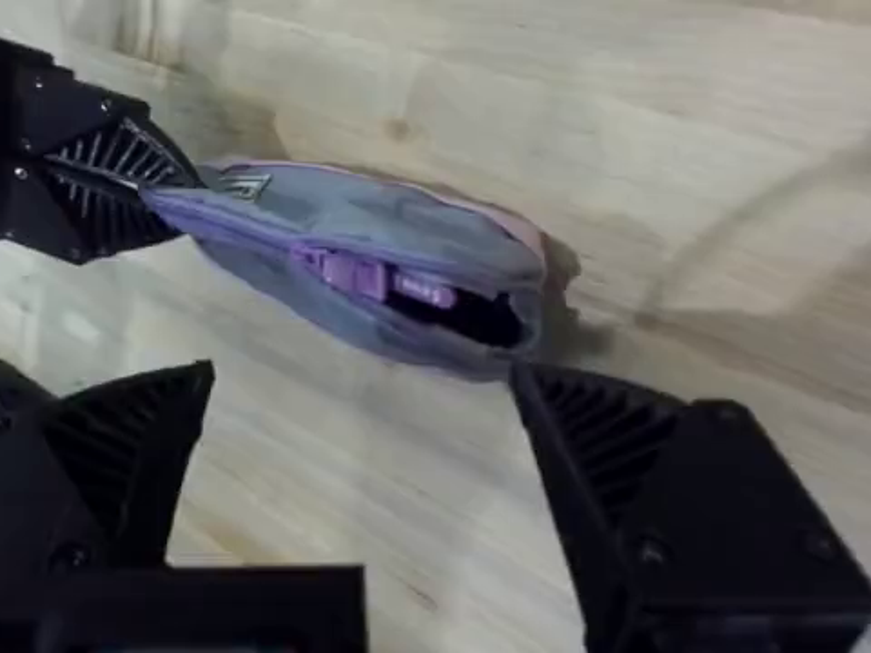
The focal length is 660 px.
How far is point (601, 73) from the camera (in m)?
0.299
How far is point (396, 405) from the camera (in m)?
0.384
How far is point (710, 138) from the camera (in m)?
0.281
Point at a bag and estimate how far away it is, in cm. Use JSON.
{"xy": [414, 271], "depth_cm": 27.4}
